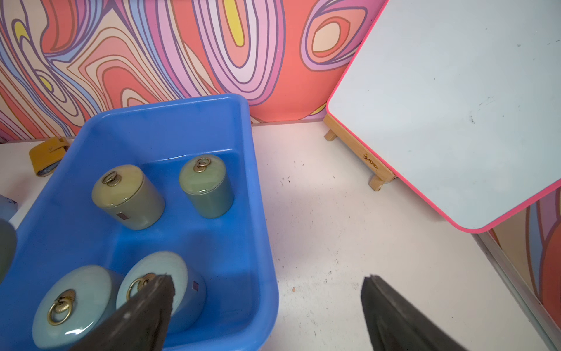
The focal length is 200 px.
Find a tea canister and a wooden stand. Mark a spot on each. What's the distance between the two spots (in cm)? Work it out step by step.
Tea canister: at (125, 194), depth ~ 31.6 cm
Wooden stand: at (384, 176), depth ~ 36.7 cm
Gap in the image plane ~ 44.7 cm
Depth gap = 36.7 - 31.6 = 5.1 cm
Distance = sqrt(gap in the image plane**2 + depth gap**2) = sqrt(44.7**2 + 5.1**2) = 45.0 cm
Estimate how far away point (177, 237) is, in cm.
36.0
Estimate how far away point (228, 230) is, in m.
0.364
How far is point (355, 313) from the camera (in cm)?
28.1
